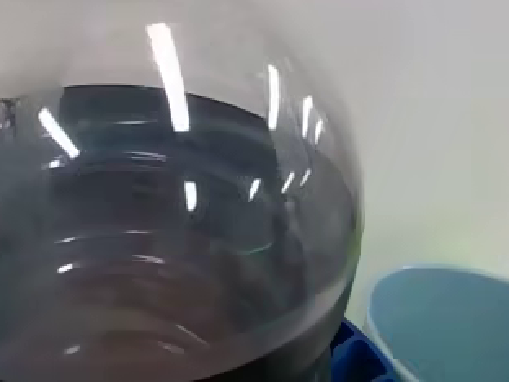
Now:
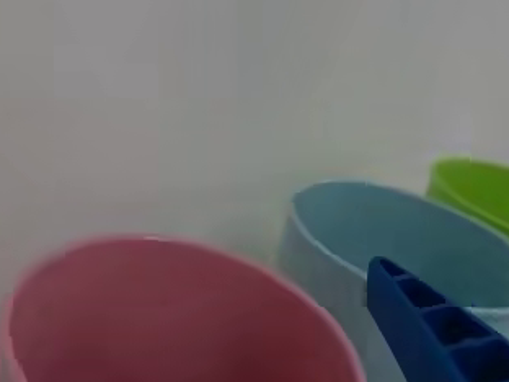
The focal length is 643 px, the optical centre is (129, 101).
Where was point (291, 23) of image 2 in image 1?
[356, 78]
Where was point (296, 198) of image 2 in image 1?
[367, 300]
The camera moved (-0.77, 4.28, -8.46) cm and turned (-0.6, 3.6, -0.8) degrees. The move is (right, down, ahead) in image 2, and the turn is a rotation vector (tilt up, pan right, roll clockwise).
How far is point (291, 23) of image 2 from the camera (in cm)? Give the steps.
Match in image 1: (356, 78)
Lens distortion: small
Corrected for the turn = (356, 78) rotated by (0.6, -3.6, 0.8) degrees = (312, 75)
Shift in y = 75 - 23 = 52 px
Pixels from centre = 75 - 101 = -26 px
Depth = (focal length * move down - pixels from centre * move ahead) / shift = (643 * 4.28 - (-26) * (-8.46)) / 52 = (2752.04 - 219.96) / 52 = 2532.08 / 52 = 48.7 cm
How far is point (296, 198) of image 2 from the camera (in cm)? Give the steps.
Match in image 1: (367, 300)
Lens distortion: small
Corrected for the turn = (367, 300) rotated by (0.6, -3.6, 0.8) degrees = (319, 292)
Shift in y = 292 - 198 = 94 px
Pixels from centre = 292 - 101 = 191 px
Depth = (focal length * move down - pixels from centre * move ahead) / shift = (643 * 4.28 - 191 * (-8.46)) / 94 = (2752.04 - (-1615.86)) / 94 = 4367.9 / 94 = 46.5 cm
